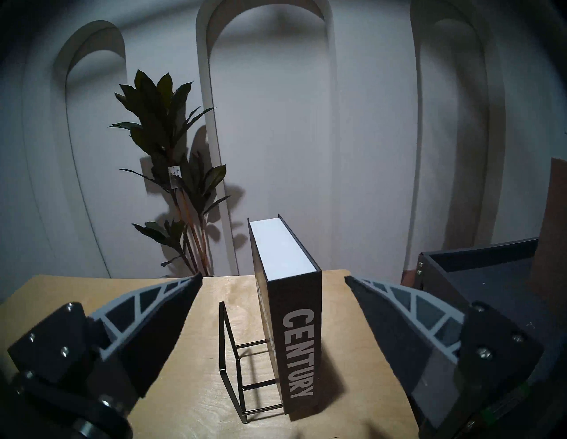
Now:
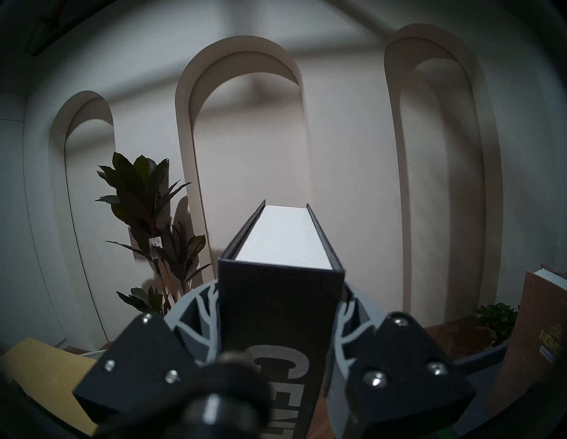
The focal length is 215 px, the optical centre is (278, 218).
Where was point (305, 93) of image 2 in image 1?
[335, 32]
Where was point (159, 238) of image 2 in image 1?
[178, 167]
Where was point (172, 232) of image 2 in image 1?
[190, 162]
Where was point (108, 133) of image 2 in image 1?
[116, 64]
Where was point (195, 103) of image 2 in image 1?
[212, 31]
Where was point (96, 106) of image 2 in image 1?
[103, 38]
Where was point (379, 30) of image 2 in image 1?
out of view
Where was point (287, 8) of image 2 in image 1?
out of view
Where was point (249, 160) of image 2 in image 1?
[269, 93]
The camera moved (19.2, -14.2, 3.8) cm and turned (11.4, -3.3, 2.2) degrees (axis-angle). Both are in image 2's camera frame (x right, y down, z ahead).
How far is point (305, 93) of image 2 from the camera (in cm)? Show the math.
Same point in image 1: (335, 32)
Lens distortion: too large to triangulate
Depth by eye ≈ 119.8 cm
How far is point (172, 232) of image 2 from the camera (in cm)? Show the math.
Same point in image 1: (190, 162)
Lens distortion: small
With the camera's turn undone = (190, 162) rotated by (-11.4, 3.3, -2.2) degrees = (205, 210)
Disparity in x = 205 - 172 = 33 px
Pixels from centre = 205 - 278 = -73 px
Depth = (focal length * move right - pixels from centre * move ahead) / disparity = (215 * 19.2 - (-73) * 3.8) / 33 = (4128 - (-277.4)) / 33 = 4405.4 / 33 = 133.5 cm
